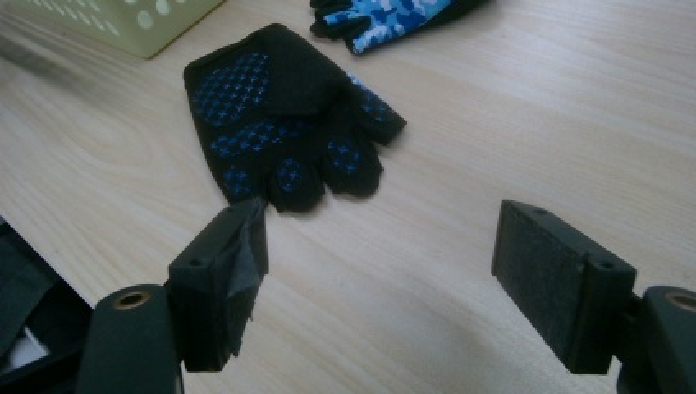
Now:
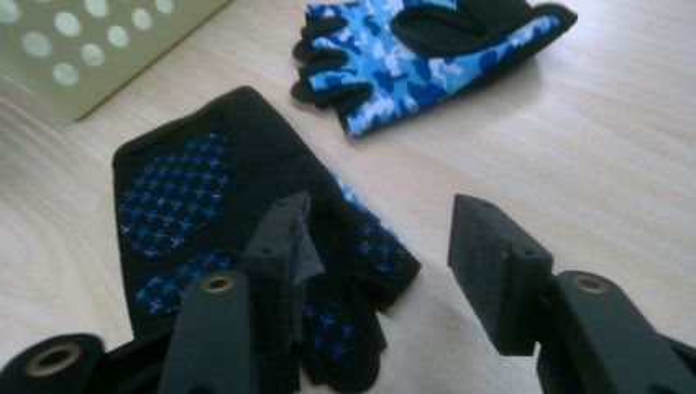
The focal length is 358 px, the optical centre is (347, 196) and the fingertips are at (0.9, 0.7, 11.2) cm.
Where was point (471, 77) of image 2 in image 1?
[443, 6]
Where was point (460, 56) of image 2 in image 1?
out of view
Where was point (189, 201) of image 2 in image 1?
[242, 93]
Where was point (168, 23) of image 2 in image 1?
out of view
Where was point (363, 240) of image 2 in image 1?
[366, 104]
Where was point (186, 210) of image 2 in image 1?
[240, 99]
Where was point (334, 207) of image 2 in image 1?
[344, 86]
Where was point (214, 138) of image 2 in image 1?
[256, 55]
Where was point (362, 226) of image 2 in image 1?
[365, 96]
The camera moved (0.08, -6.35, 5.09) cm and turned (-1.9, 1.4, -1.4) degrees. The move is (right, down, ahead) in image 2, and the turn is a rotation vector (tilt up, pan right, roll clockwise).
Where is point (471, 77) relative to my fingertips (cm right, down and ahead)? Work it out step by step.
Match in image 1: (443, 6)
Lens distortion: small
Without the rotation = (443, 6) rotated by (1.9, -1.4, 1.4) degrees = (440, -6)
Parallax in y = -6 − 77 = -83 px
Pixels from centre = -6 − 196 = -202 px
Depth = (focal length × move down − pixels from centre × move ahead) ÷ parallax = (358 × (-6.35) − (-202) × 5.09) ÷ (-83) = (-2273.3 − (-1028.18)) ÷ (-83) = -1245.12 ÷ (-83) = 15.0 cm
Right of the camera = (x − centre x) × depth ÷ focal length = (471 − 347) × 15.0 ÷ 358 = 5.2 cm
Down from the camera = (y − centre y) × depth ÷ focal length = (77 − 196) × 15.0 ÷ 358 = -5.0 cm
From the fingertips = (right, down, depth) − fingertips = (5.2, -5.0, 15.0) − (0.9, 0.7, 11.2) = (4.3, -5.7, 3.8) cm
Between the fingers? no
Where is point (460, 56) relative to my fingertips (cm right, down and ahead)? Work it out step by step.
Match in image 1: out of view, so can't triangulate
Estimated depth ≈ 14.6 cm
Right of the camera = (x − centre x) × depth ÷ focal length = (460 − 347) × 14.6 ÷ 358 = 4.6 cm
Down from the camera = (y − centre y) × depth ÷ focal length = (56 − 196) × 14.6 ÷ 358 = -5.7 cm
From the fingertips = (right, down, depth) − fingertips = (4.6, -5.7, 14.6) − (0.9, 0.7, 11.2) = (3.7, -6.4, 3.4) cm
Between the fingers? no
